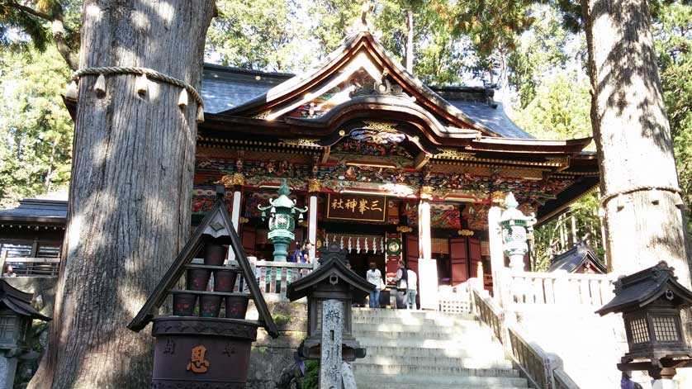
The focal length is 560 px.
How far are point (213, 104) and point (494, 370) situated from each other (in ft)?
32.9

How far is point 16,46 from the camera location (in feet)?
35.3

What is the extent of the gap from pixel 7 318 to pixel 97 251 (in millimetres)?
3775

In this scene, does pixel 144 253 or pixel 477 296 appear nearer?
pixel 144 253

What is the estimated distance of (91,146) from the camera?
4.10m

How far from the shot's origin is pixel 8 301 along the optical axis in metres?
6.56

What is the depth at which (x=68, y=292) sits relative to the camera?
3807mm

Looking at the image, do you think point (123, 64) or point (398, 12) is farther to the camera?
point (398, 12)

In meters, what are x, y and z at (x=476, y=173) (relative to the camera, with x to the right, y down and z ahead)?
(3.14, -0.50, 13.55)

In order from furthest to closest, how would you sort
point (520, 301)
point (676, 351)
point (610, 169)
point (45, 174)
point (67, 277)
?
1. point (45, 174)
2. point (520, 301)
3. point (610, 169)
4. point (676, 351)
5. point (67, 277)

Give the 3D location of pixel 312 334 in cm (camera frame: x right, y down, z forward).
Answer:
(-31, 129, 514)

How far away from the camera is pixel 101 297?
3770 millimetres

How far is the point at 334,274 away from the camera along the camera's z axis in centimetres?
511

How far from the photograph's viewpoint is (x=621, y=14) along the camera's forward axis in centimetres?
786

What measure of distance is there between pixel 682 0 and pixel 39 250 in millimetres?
15613

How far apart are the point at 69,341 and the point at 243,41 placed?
1034 inches

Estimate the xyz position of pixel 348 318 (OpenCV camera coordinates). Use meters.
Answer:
(0.02, 1.17, 5.30)

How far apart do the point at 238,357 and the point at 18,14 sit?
31.9 feet

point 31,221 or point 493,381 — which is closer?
point 493,381

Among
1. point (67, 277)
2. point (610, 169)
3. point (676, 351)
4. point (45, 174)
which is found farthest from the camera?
point (45, 174)

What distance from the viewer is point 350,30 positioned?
1394 cm

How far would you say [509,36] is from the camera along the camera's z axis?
1120 centimetres

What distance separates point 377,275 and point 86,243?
327 inches
